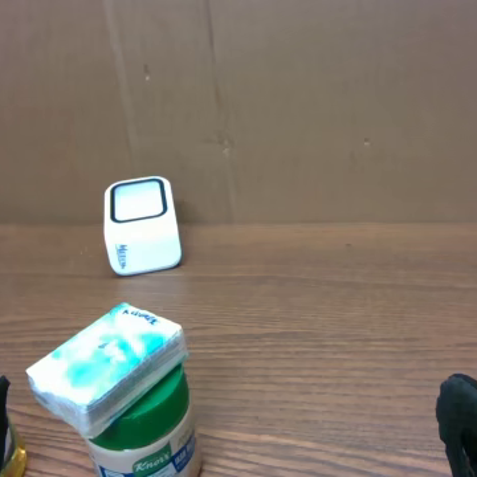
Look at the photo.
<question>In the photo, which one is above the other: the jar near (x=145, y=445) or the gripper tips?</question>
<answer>the gripper tips</answer>
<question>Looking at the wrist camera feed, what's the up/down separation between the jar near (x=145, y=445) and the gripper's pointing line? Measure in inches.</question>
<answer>down 5</answer>
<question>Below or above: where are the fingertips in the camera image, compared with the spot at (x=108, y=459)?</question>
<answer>above</answer>
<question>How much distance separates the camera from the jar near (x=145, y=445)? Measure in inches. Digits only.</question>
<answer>9</answer>
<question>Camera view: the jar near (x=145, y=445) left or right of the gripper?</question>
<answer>left</answer>
